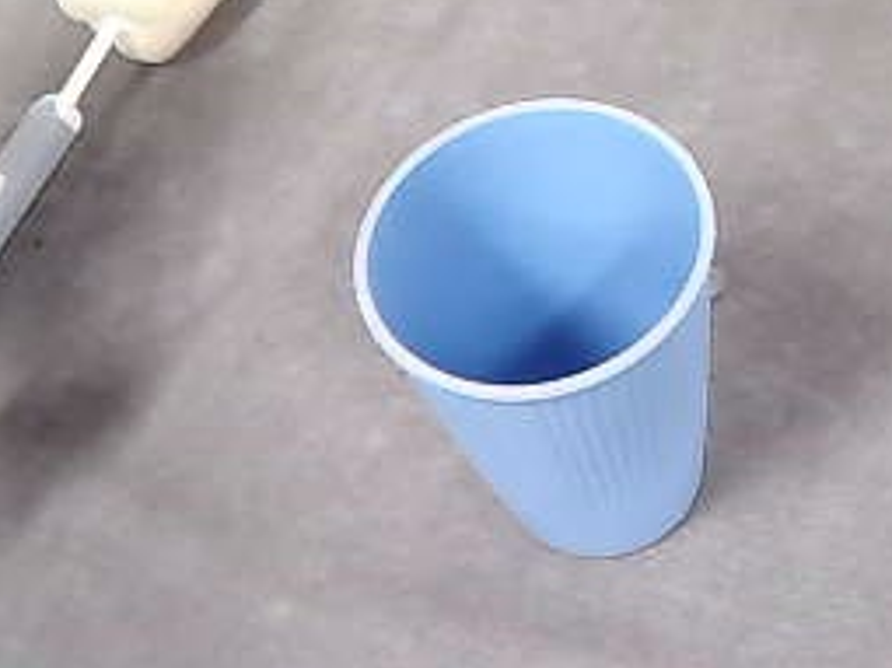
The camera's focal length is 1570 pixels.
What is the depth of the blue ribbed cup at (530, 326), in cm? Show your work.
Physical span ≈ 10.7 cm
Opposite edges: (522, 524), (541, 104)
Span in the image = √((541 − 522)² + (524 − 104)²) = 420 px
Distance from the camera = focal length × physical span ÷ span in the image = 1570 × 10.7 ÷ 420 = 40.0 cm
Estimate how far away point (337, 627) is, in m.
0.430
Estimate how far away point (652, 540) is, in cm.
41.8
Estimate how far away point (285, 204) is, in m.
0.517
